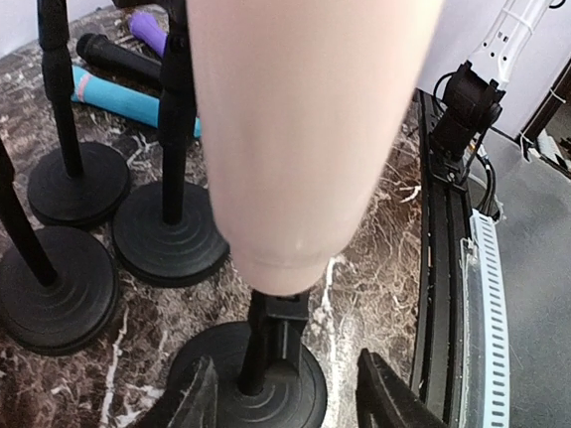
- Tell me whether the black stand at <56, 284> or the teal microphone at <115, 99> is closer to the end effector's fingertips.
- The black stand
